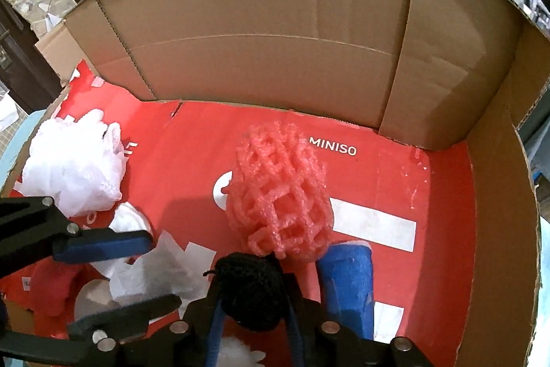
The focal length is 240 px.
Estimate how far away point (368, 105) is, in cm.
13.7
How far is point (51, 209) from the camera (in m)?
0.10
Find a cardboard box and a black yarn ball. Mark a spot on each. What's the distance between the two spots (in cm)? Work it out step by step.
Cardboard box: at (427, 57), depth ≈ 8.3 cm
Black yarn ball: at (253, 294), depth ≈ 10.1 cm
Gap across the image ≈ 15.3 cm
Depth gap = 10.1 − 8.3 = 1.8 cm
Total distance = √(gap across the image² + depth gap²) = √(15.3² + 1.8²) = 15.4 cm
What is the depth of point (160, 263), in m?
0.13
